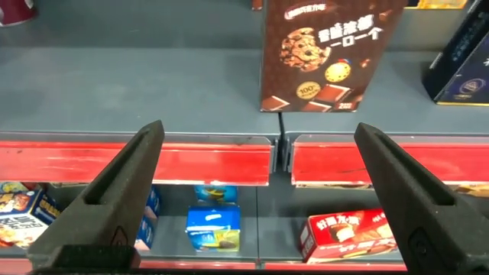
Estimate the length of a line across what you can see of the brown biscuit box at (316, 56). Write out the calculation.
Physical size ≈ 8.8 cm
Edges: (263, 56), (380, 56)
Size in pixels = 380 − 263 = 117 px
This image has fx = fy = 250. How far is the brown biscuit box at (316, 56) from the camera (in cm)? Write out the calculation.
Depth = focal length × physical size ÷ size in pixels = 250 × 8.8 ÷ 117 = 18.8 cm
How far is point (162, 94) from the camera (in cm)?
25.4
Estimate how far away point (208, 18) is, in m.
0.360
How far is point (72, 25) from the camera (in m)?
0.350
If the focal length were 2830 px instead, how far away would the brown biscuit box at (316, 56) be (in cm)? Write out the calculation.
Depth = focal length × physical size ÷ size in pixels = 2830 × 8.8 ÷ 117 = 212.9 cm
